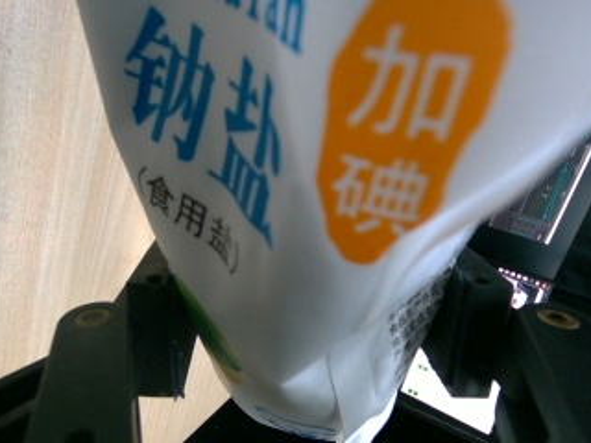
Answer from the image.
Let me know whether the bag located at (289, 139) is farther from the camera than 3.8 cm.
=> yes
Give me the depth of pixel (52, 115).
=> Estimated at 16.1 cm.
What distance separates the bag located at (289, 139) from pixel (205, 161)?
=> 1.4 cm
